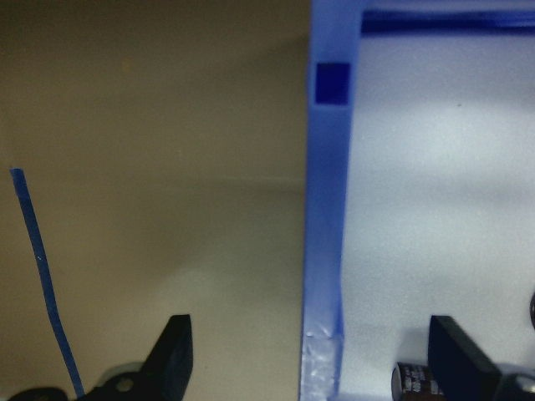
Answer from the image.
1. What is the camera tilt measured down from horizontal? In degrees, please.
67 degrees
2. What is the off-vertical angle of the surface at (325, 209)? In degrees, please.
87 degrees
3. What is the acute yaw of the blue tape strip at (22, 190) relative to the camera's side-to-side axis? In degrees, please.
88 degrees
